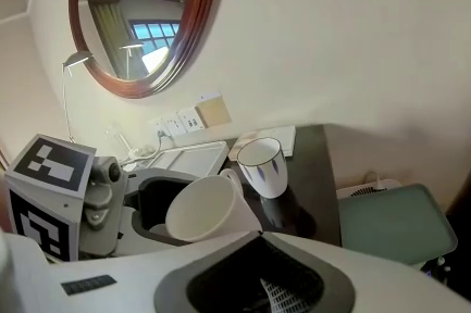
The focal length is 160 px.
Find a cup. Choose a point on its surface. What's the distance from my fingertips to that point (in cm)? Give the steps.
Where the fingertips would meet: at (249, 224), depth ≈ 10.7 cm
Cup: at (265, 149), depth ≈ 29.6 cm
Ahead = object depth − fingertip depth = 29.6 − 10.7 = 18.9 cm
Right of the fingertips ≈ 1.9 cm
Down from the fingertips ≈ -5.0 cm
Distance = √(ahead² + right² + down²) = √(18.9² + 1.9² + (-5.0)²) = 19.6 cm
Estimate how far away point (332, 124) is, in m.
0.45
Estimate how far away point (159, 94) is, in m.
0.54
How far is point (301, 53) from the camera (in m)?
0.37
